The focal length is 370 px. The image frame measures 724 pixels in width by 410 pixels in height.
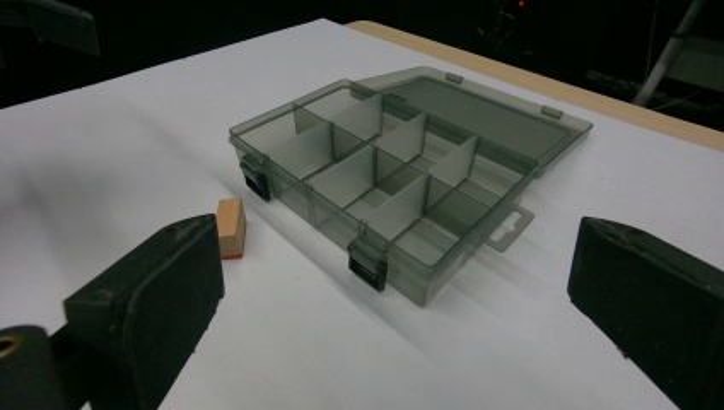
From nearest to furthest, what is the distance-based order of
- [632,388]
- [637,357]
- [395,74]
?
[637,357] → [632,388] → [395,74]

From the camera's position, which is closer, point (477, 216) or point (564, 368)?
point (564, 368)

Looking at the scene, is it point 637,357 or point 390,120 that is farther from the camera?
point 390,120

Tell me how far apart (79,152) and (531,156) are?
411mm

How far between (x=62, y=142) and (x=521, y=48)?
1.838m

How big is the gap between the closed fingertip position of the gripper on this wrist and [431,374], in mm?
118

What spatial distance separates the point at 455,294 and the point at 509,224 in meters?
0.062

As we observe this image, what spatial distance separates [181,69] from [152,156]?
192 millimetres

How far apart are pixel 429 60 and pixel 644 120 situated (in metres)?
0.257

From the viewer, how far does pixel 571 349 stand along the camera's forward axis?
20.2 cm

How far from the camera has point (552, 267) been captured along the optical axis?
243 mm

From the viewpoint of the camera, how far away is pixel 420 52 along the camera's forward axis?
1.789 feet

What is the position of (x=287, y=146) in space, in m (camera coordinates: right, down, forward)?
(-0.055, -0.043, 0.276)

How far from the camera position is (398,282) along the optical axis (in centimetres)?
22.1

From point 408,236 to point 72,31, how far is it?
0.252m

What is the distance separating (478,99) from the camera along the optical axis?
400mm

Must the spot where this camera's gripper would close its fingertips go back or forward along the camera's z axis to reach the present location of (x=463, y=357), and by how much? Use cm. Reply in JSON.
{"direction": "forward", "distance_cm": 8.7}

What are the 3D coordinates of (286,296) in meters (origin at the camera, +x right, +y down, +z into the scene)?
(-0.046, 0.057, 0.228)

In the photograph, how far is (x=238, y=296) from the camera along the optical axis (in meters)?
0.227

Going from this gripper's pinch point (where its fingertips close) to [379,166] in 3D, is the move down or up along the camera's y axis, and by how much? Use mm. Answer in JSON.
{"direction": "up", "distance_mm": 35}

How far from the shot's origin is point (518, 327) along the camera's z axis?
8.35 inches

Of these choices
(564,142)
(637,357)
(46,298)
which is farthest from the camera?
(564,142)

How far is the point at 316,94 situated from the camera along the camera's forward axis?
0.337 meters

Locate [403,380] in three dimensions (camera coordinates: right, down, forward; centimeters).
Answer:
(2.2, 9.1, 19.1)

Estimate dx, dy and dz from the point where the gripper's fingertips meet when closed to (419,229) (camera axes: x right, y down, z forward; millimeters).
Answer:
(32, 12, 152)

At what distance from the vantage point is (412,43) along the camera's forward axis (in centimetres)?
57.5

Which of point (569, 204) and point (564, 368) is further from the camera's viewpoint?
point (569, 204)
